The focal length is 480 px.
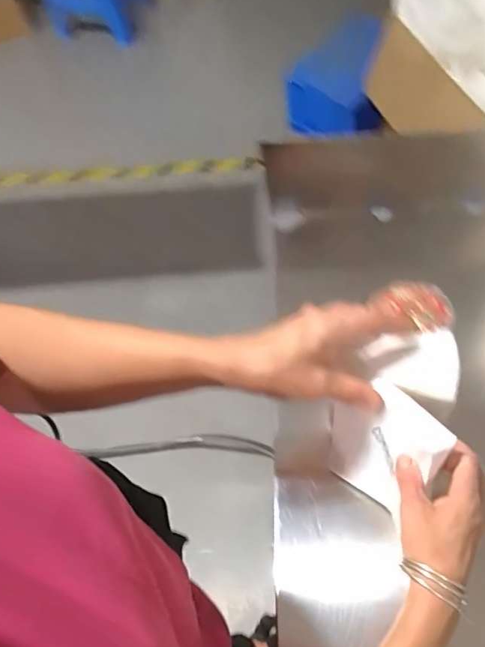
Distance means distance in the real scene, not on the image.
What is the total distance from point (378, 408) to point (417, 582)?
152mm

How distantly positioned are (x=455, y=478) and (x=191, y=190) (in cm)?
205.8

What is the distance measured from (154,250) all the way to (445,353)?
78.90 inches

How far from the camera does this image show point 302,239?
2.468 feet

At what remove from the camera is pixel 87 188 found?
248.2 cm

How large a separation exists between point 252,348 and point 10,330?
0.178 metres

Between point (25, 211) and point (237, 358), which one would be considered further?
point (25, 211)

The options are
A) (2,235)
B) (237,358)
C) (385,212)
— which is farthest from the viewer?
(2,235)

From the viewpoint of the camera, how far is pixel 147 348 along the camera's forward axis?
41.1 cm

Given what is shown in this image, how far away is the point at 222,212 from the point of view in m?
2.210

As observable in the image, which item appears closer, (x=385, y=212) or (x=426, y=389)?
(x=426, y=389)

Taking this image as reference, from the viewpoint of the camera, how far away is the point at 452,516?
12.75 inches

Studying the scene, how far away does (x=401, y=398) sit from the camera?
0.400m

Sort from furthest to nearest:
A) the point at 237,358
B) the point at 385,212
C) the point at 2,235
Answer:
the point at 2,235
the point at 385,212
the point at 237,358

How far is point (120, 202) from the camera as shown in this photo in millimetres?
2396

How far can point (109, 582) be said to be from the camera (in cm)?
22.6

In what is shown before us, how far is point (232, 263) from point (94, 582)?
6.417ft

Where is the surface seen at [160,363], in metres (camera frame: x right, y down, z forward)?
(-0.058, 0.039, 0.407)

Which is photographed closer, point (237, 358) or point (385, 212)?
point (237, 358)

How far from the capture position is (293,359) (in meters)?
0.383

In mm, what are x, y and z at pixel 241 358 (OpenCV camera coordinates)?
(3, 34, 393)

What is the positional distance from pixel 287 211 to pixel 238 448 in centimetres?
94.0

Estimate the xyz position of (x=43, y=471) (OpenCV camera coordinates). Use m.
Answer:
(-0.096, 0.078, 0.255)
